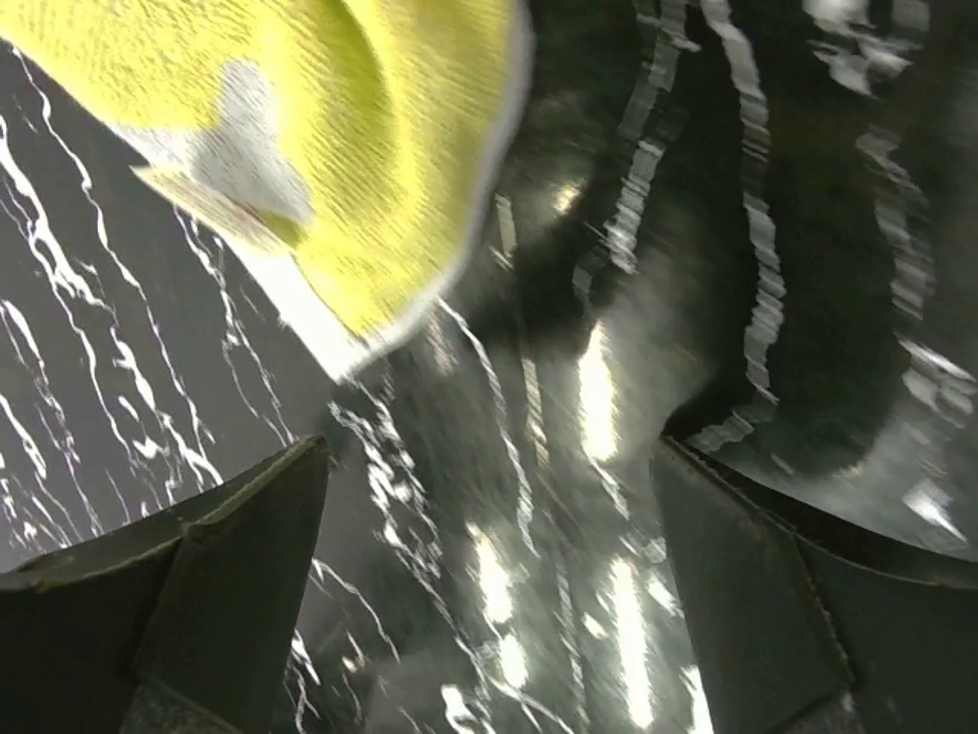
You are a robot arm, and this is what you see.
**Question:** Along the approach vector, what's the offset from the TCP to the towel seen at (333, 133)?
1: 4.0 centimetres
2: 6.7 centimetres
**Answer:** 1

**Question:** Horizontally speaking, is the towel right of the tool tip?
1: Yes
2: No
**Answer:** 2

